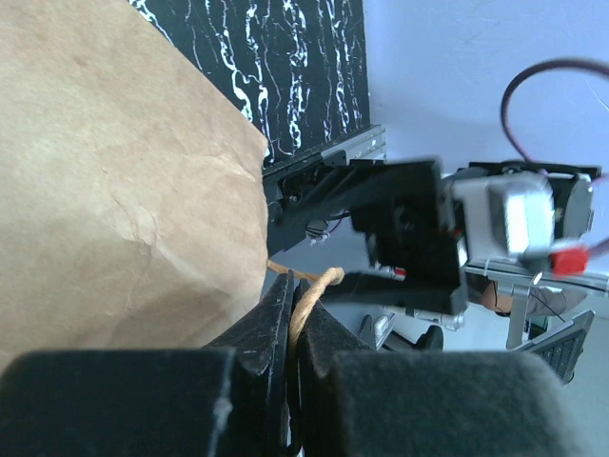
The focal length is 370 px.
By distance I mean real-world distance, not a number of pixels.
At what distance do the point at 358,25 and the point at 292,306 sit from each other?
727 mm

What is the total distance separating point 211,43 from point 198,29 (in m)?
0.022

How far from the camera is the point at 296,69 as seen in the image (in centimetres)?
56.1

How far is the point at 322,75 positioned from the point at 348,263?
1.240ft

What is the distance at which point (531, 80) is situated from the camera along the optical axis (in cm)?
63.8

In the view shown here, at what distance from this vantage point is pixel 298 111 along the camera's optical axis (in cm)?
57.9

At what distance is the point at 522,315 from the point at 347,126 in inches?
21.57

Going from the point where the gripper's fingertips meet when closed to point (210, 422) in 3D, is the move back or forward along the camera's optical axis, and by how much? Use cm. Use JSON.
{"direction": "back", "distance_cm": 11.5}

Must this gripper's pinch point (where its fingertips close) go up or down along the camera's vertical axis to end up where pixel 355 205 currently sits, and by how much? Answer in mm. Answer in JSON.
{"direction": "up", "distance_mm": 38}

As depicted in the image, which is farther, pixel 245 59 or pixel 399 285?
pixel 245 59

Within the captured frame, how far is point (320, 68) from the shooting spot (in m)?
0.614

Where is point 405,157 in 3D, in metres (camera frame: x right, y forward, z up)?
(0.244, 0.840, 0.166)

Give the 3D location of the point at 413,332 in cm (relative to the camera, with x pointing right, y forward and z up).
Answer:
(73.2, 234.9, -64.1)

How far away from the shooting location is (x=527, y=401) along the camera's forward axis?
1.19 inches

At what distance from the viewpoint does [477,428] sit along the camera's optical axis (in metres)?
0.029

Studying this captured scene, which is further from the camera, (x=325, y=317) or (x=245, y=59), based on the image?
(x=245, y=59)

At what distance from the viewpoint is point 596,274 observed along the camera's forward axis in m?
0.685

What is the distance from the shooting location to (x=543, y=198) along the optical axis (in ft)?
0.689

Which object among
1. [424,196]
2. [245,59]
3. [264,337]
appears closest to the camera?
[264,337]

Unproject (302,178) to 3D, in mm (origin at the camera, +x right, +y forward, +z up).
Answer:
(7, 593, 83)

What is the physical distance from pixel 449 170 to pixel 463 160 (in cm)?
3.8

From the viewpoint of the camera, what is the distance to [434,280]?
0.923ft

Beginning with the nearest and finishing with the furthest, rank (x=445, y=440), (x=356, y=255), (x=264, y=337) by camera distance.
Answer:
(x=445, y=440)
(x=264, y=337)
(x=356, y=255)

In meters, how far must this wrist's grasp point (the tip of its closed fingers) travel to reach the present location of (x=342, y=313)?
0.668

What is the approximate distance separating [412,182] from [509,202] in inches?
2.48

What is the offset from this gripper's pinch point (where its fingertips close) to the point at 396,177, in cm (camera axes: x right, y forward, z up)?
(7.1, 11.1, 5.6)
